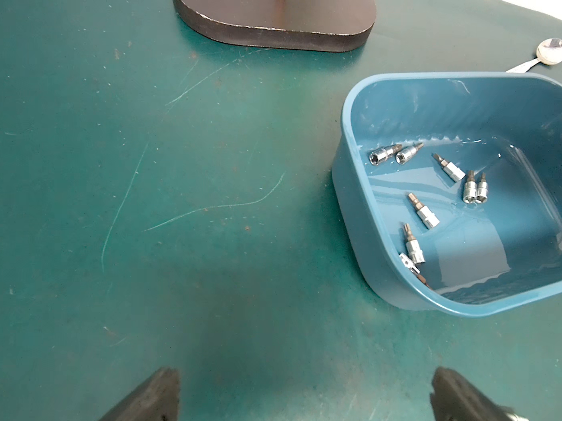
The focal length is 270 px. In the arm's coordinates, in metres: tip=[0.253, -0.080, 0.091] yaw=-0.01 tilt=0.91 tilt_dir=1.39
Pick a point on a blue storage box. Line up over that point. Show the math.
Blue storage box: at (560, 229)
Going straight down, the gripper lands at: (279, 375)
Offset right in the picture ~ 0.262 m
Offset up in the picture ~ 0.114 m
Picture right, in the arm's axes = (cos(yaw), sin(yaw)) = (cos(-0.01), sin(-0.01)) = (1.000, -0.010)
Picture up, in the arm's axes = (-sin(yaw), cos(yaw)) = (0.010, 1.000)
Move = offset right * picture right + offset up * picture up = 0.262 * (1.000, -0.010) + 0.114 * (0.010, 1.000) = (0.263, 0.111) m
Goal = tip + move = (0.253, -0.080) + (0.263, 0.111) = (0.516, 0.031) m
Distance to move = sqrt(0.263**2 + 0.111**2) = 0.285 m
Lined up to begin with (within 0.02 m)? 0.285 >= 0.02, so no
